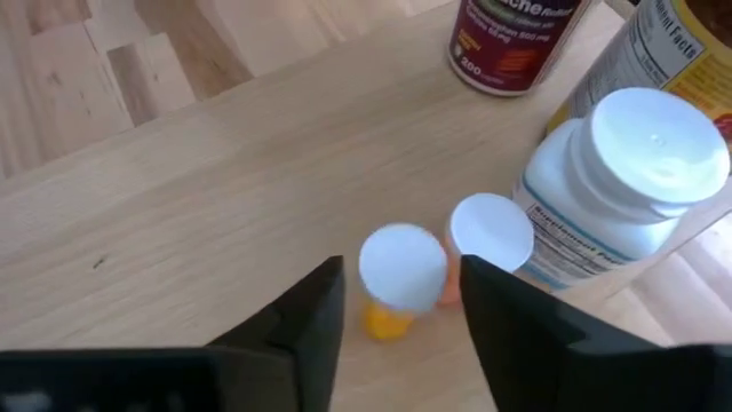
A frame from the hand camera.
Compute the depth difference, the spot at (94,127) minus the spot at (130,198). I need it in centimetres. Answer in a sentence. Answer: How much farther the spot at (94,127) is than the spot at (130,198) from the camera: 6.3 cm.
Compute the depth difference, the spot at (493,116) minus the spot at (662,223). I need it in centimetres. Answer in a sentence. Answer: How much farther the spot at (493,116) is than the spot at (662,223) from the camera: 9.2 cm.
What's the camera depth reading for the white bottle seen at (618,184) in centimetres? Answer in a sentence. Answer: The white bottle seen at (618,184) is at a depth of 10.0 cm.
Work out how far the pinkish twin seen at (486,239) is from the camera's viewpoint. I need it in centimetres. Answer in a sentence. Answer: Looking through the camera, the pinkish twin seen at (486,239) is about 11.1 cm away.
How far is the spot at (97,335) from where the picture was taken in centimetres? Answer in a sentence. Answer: The distance between the lens and the spot at (97,335) is 15.0 cm.
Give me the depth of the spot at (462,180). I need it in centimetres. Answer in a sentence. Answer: The depth at the spot at (462,180) is 18.4 cm.
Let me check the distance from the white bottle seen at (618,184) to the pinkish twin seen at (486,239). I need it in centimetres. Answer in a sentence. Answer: Between the white bottle seen at (618,184) and the pinkish twin seen at (486,239), the distance is 3.8 cm.
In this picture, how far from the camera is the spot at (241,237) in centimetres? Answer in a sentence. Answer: The range from the camera to the spot at (241,237) is 16.9 cm.
